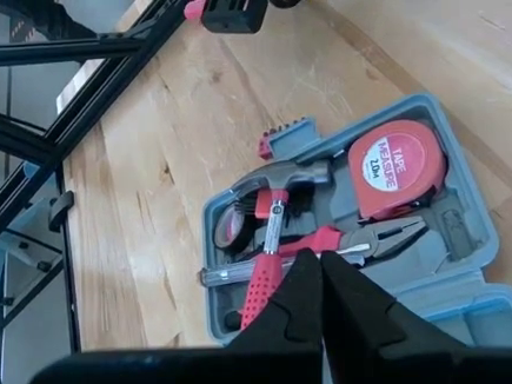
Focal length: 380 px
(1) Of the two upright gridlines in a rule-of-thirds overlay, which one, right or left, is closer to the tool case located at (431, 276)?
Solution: right
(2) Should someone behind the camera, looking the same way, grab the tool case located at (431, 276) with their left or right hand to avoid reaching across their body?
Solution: right
